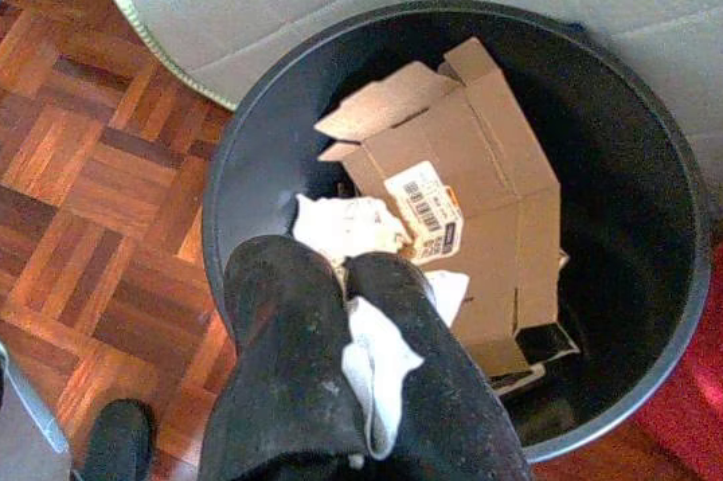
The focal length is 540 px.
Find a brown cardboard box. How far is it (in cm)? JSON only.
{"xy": [456, 118], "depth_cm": 40.9}
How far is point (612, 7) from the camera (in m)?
0.308
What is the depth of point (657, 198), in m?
0.332
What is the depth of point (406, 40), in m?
0.380
